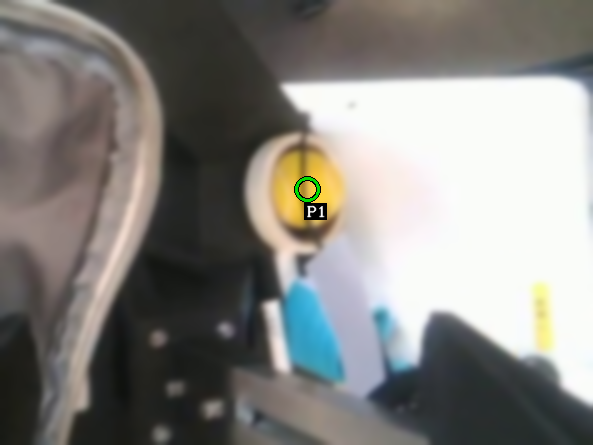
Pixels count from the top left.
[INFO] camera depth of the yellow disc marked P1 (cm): 45.9
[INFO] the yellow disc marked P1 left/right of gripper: right
